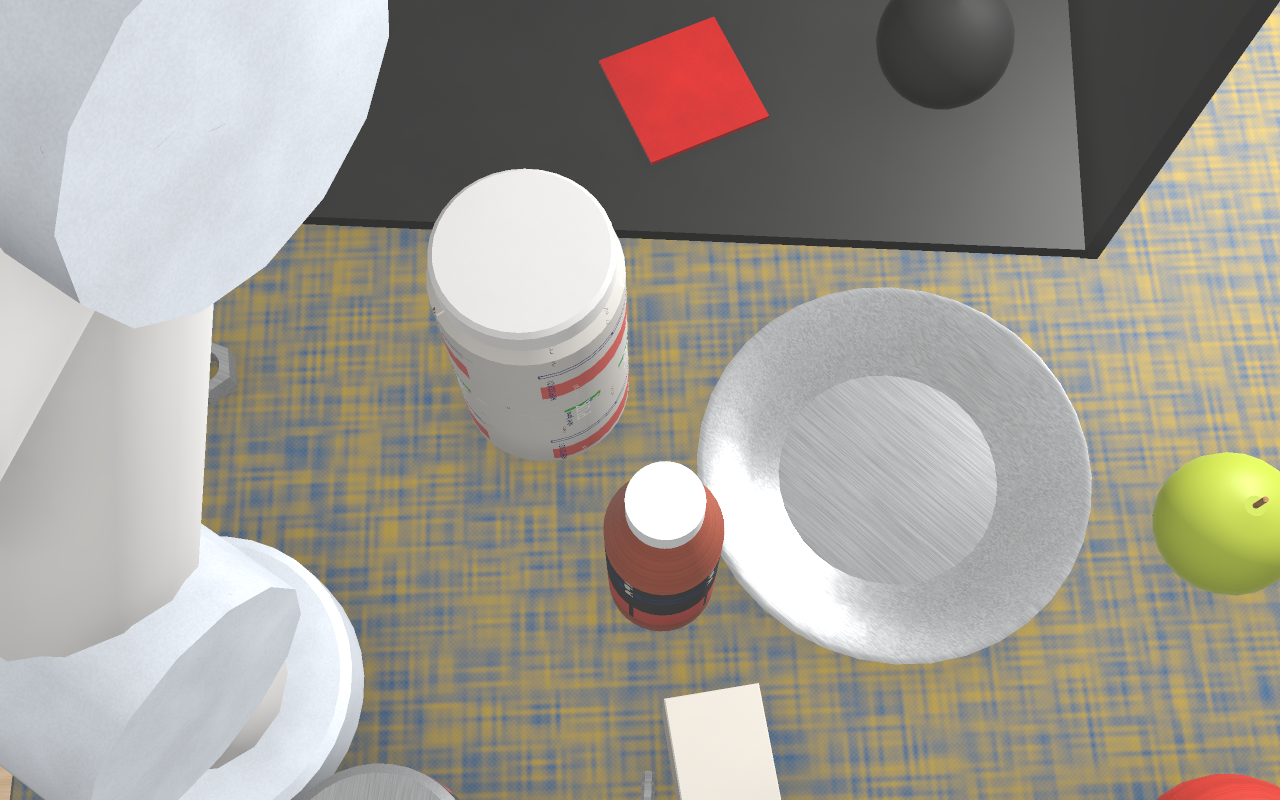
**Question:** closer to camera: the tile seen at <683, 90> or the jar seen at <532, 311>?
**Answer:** jar

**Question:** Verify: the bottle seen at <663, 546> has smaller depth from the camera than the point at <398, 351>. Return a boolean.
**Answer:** True

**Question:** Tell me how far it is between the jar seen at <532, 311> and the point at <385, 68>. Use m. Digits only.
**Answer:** 0.260

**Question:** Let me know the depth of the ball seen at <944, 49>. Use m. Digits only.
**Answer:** 0.645

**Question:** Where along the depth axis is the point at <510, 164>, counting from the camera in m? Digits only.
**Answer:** 0.690

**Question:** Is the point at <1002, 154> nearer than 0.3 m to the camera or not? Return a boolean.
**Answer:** False

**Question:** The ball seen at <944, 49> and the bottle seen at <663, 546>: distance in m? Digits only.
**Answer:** 0.292

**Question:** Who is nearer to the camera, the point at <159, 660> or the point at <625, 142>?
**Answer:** point at <159, 660>

